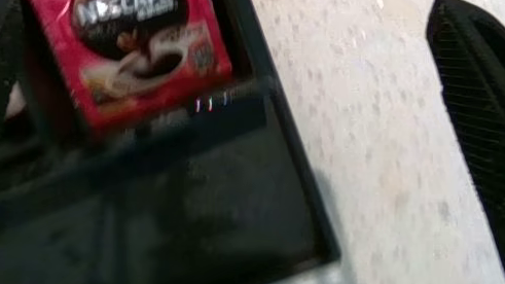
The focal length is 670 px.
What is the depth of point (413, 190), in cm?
29.5
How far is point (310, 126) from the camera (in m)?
0.295
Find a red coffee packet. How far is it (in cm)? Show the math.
Location: (121, 0)
Edges: (55, 54), (212, 6)
Span in pixels = sqrt((212 - 55)**2 + (54 - 6)**2) = 164 px
Real span ~ 6.1 cm
Depth = focal length * real span / span in pixels = 670 * 6.1 / 164 = 24.9 cm
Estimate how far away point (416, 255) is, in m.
0.295
